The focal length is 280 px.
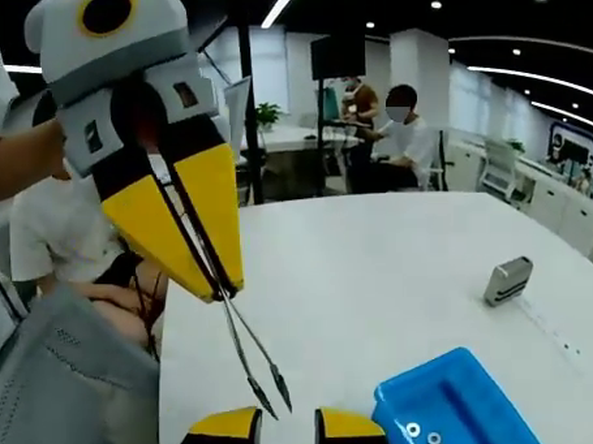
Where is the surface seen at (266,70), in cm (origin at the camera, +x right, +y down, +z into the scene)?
(-43.1, -240.7, 386.1)

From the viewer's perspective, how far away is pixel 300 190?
256.5 cm

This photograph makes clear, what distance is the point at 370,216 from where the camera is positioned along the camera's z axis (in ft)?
2.207

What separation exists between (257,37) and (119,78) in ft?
15.036

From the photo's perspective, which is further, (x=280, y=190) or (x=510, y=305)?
(x=280, y=190)

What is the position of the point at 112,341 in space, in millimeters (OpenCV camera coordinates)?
(-202, 122, 231)

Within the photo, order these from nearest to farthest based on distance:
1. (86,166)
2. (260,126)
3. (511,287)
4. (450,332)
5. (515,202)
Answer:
(86,166) → (450,332) → (511,287) → (515,202) → (260,126)

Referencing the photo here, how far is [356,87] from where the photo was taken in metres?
2.248

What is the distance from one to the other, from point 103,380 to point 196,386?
10.8 cm

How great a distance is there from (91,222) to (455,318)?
0.952 meters

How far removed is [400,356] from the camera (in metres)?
0.292

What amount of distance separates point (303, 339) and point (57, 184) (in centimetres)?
78.2

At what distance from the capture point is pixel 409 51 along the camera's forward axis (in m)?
2.894

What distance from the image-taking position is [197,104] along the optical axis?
10.3cm

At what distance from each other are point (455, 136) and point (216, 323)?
15.219 ft

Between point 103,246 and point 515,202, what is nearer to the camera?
point 103,246

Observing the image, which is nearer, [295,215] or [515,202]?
[295,215]

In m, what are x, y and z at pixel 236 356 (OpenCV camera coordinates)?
(-0.072, 0.159, 0.297)

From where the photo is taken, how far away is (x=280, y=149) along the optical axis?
2.088 metres

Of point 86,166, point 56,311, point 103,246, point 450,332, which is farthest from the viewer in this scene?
point 103,246

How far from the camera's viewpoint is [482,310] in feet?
1.165

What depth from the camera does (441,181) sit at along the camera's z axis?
6.477 feet

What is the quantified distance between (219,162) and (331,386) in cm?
26.7
